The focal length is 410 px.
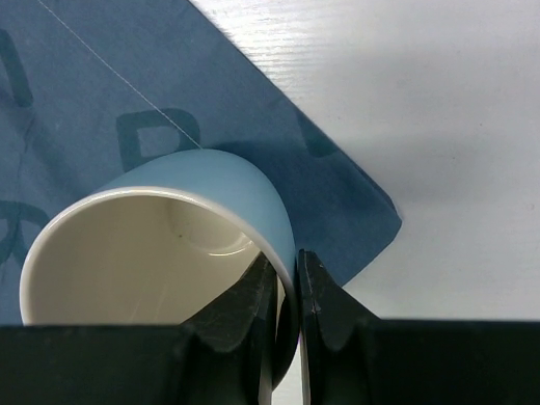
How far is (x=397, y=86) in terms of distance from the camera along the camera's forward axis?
0.191 metres

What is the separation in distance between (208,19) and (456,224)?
0.522 ft

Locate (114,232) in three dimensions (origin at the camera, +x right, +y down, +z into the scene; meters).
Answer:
(-0.057, 0.011, 0.151)

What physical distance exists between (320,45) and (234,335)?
0.154 meters

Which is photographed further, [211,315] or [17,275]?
[17,275]

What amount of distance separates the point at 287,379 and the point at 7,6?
244 millimetres

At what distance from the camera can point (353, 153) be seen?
20.2 centimetres

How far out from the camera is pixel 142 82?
20.1 centimetres

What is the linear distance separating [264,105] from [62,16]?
104 mm

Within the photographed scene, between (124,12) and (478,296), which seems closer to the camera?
(124,12)

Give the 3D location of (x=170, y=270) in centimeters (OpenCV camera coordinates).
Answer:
(-4.6, 3.1, 19.1)

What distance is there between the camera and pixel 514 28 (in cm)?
17.9

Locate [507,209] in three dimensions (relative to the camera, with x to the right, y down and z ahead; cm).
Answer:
(12.1, 0.3, 20.3)

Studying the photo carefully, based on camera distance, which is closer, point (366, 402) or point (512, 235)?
point (366, 402)

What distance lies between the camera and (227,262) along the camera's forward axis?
0.696 ft

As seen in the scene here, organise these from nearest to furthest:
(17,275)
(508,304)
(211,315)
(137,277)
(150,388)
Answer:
1. (150,388)
2. (211,315)
3. (137,277)
4. (508,304)
5. (17,275)

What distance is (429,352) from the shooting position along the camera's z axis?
0.031 m

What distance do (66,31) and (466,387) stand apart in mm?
224

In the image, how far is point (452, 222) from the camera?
0.207 metres

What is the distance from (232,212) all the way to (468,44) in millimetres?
145

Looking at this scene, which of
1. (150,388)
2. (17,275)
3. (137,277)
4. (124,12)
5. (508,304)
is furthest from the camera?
(17,275)

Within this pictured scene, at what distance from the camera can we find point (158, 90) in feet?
0.661

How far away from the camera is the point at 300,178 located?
0.206 metres
